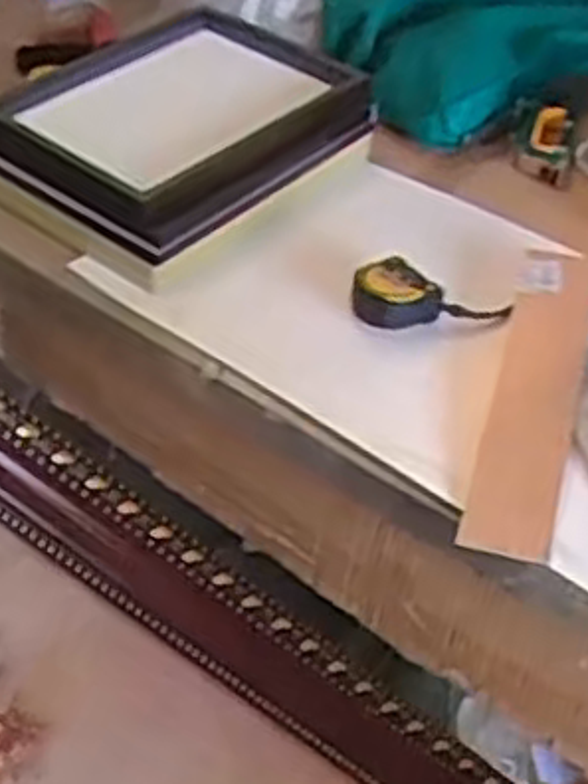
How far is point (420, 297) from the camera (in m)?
1.027
